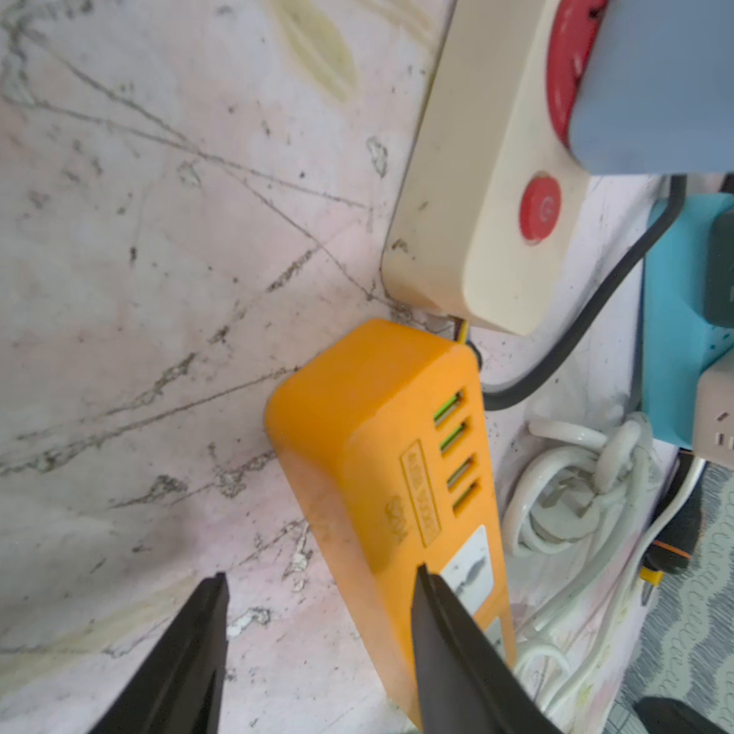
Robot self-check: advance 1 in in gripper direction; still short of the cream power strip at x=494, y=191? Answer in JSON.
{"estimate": true}
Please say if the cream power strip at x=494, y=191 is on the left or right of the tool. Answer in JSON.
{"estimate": "right"}
